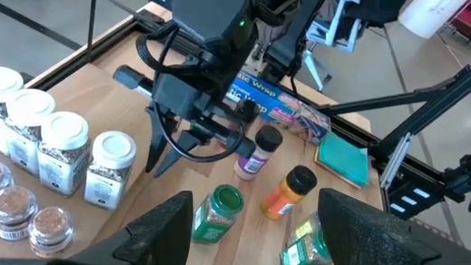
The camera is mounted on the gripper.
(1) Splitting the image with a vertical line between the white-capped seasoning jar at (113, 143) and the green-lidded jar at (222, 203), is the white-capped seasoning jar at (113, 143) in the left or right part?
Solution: left
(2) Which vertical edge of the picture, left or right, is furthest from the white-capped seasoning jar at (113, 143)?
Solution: right
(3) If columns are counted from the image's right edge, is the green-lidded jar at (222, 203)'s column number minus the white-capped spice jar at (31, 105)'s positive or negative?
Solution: negative
